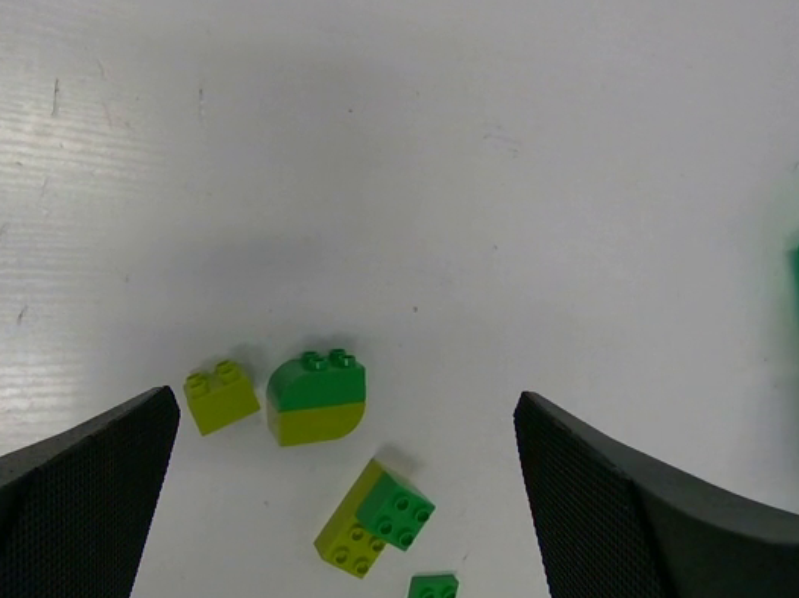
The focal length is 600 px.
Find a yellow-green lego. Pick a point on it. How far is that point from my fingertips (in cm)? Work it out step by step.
Where the fingertips would meet: at (343, 399), depth ≈ 14.9 cm
Yellow-green lego: at (222, 399), depth ≈ 29.2 cm
Ahead = object depth - fingertip depth = 29.2 - 14.9 = 14.3 cm
Right of the fingertips ≈ -6.5 cm
Down from the fingertips ≈ 1.7 cm
Straight-line distance = √(ahead² + right² + down²) = √(14.3² + (-6.5)² + 1.7²) = 15.8 cm
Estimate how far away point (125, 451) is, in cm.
12.0
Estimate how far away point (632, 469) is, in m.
0.094
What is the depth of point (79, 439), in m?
0.106
